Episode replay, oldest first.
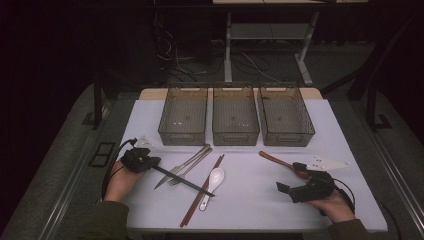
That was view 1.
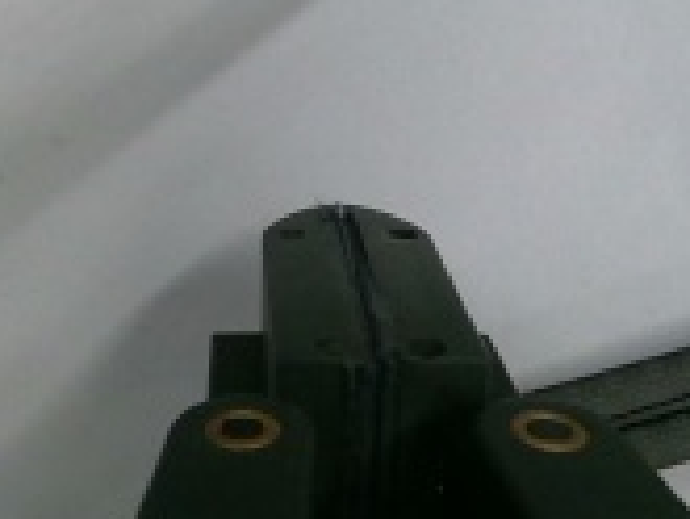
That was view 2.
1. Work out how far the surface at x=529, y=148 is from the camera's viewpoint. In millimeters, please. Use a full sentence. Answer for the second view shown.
The range from the camera to the surface at x=529, y=148 is 127 millimeters.
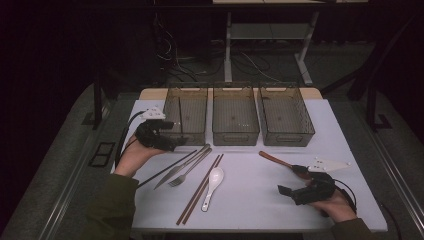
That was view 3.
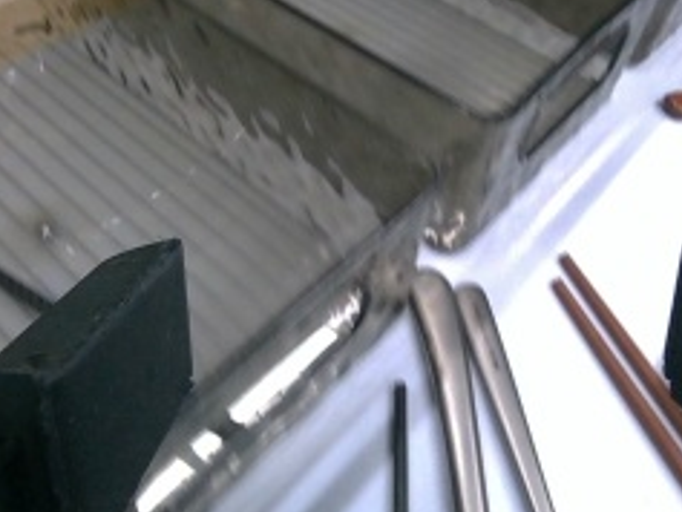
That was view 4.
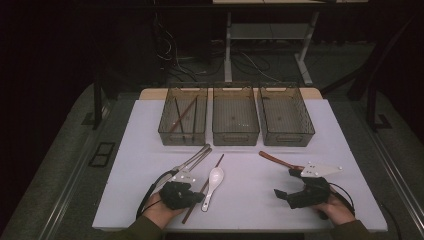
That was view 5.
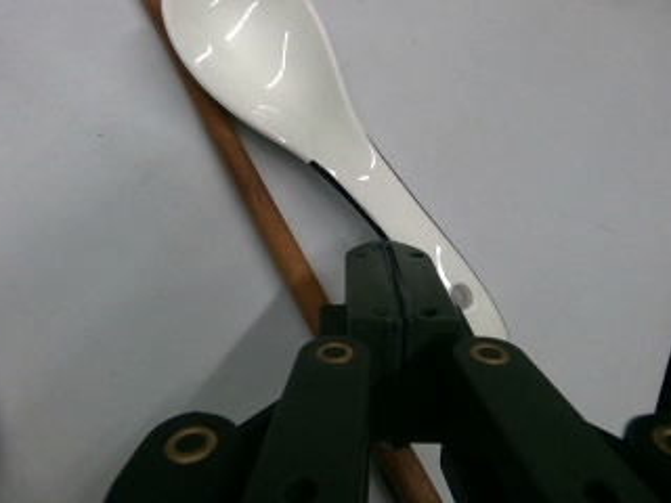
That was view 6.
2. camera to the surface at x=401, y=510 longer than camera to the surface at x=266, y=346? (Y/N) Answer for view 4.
Y
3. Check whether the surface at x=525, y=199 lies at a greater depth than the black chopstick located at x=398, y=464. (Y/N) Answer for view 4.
Y
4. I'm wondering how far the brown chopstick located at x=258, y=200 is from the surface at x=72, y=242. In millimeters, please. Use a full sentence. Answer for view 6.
In the real scene, the surface at x=72, y=242 and the brown chopstick located at x=258, y=200 are separated by 46 millimeters, point to point.
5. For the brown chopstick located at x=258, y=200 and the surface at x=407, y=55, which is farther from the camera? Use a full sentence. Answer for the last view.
Seen from the camera, of the brown chopstick located at x=258, y=200 and the surface at x=407, y=55 the further one is the surface at x=407, y=55.
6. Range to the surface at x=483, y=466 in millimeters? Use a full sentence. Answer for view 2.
The photo places the surface at x=483, y=466 at a depth of 70 millimeters.
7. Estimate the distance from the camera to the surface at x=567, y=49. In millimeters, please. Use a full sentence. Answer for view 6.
From where the picture was taken, the surface at x=567, y=49 is about 174 millimeters away.
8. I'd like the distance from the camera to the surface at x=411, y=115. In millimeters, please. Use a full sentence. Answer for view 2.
The surface at x=411, y=115 sits 127 millimeters from the camera.
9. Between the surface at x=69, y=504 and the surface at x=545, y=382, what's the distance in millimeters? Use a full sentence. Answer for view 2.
The actual distance between the surface at x=69, y=504 and the surface at x=545, y=382 is close to 61 millimeters.
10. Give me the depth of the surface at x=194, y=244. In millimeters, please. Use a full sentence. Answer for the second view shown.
The range from the camera to the surface at x=194, y=244 is 119 millimeters.
